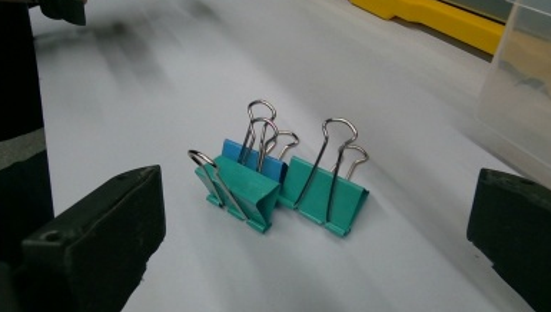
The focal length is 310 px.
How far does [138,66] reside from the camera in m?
0.292

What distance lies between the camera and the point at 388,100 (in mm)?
209

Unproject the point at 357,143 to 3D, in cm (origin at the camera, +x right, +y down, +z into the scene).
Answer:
(5.1, -0.8, 19.1)

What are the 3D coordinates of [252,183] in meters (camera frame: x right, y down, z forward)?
(-0.011, 0.014, 0.156)

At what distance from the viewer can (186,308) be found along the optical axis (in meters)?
0.148

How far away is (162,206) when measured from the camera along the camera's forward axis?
0.087 meters

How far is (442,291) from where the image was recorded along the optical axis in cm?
13.2

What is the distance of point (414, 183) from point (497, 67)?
0.068 meters

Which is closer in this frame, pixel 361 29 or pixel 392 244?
pixel 392 244

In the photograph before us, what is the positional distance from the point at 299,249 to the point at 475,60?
0.616ft

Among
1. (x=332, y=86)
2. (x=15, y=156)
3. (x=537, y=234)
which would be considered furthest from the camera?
(x=15, y=156)

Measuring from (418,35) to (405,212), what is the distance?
0.167 metres

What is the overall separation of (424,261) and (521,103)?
0.268ft

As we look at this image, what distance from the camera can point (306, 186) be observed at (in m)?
0.161

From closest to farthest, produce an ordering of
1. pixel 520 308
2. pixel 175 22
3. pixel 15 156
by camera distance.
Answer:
pixel 520 308 → pixel 175 22 → pixel 15 156

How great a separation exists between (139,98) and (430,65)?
231 millimetres

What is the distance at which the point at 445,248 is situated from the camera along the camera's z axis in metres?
0.143

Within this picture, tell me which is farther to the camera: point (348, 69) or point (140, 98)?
point (140, 98)

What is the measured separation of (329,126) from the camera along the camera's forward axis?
0.204 m

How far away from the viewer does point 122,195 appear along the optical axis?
0.231ft

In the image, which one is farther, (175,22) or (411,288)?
(175,22)

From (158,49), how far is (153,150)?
0.451ft

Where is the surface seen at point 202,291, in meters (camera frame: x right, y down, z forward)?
(-0.035, 0.065, 0.151)
